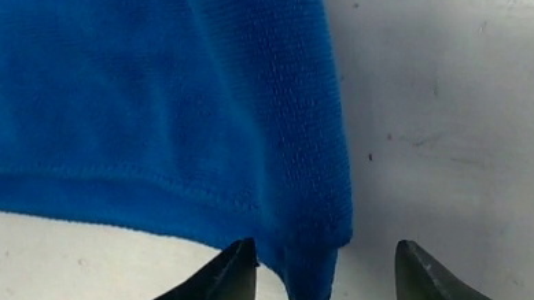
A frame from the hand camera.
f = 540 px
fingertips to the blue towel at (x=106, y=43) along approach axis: 6.3 cm
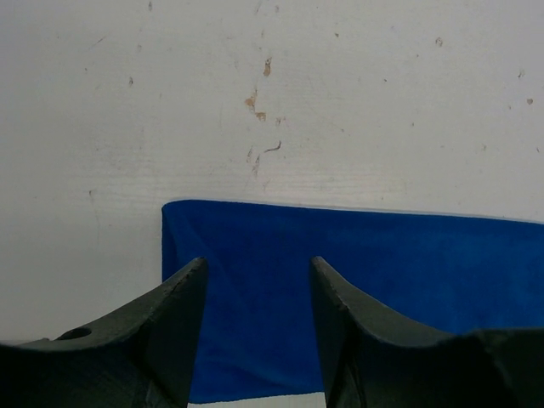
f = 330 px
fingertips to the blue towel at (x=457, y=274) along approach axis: 6.7 cm
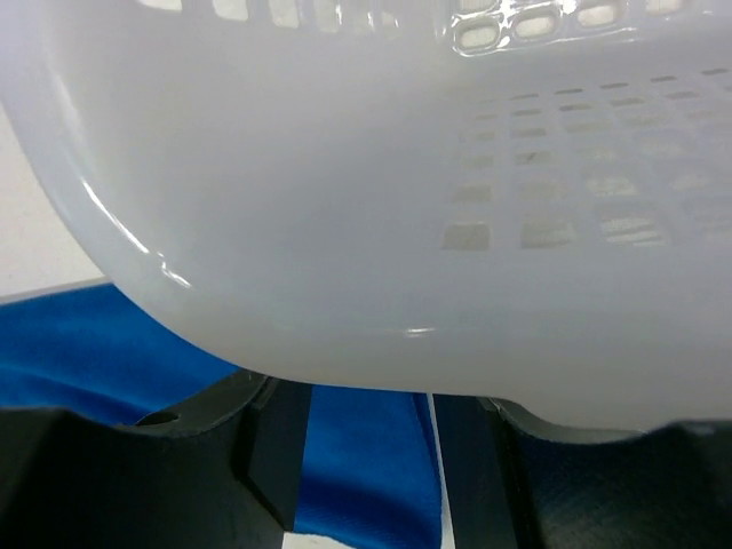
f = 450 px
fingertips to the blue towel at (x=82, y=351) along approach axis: 3.0 cm
